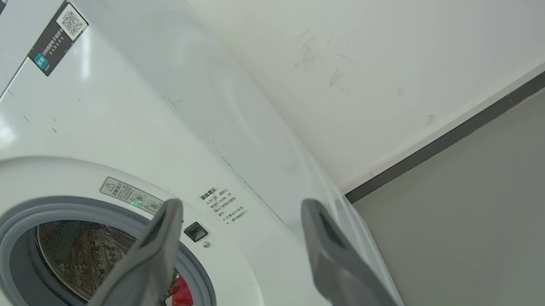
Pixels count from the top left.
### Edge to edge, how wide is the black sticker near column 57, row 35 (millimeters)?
27 millimeters

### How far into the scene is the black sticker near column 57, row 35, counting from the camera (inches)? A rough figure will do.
10 inches

